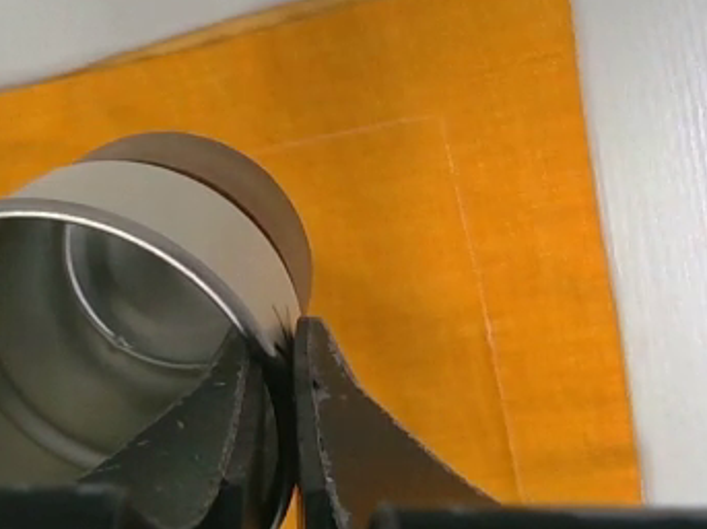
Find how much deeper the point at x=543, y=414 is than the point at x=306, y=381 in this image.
20.6 centimeters
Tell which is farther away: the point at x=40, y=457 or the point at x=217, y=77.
the point at x=217, y=77
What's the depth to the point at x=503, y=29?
27.2 centimeters
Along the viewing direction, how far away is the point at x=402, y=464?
8.4 centimeters
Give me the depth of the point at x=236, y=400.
10.2 centimeters
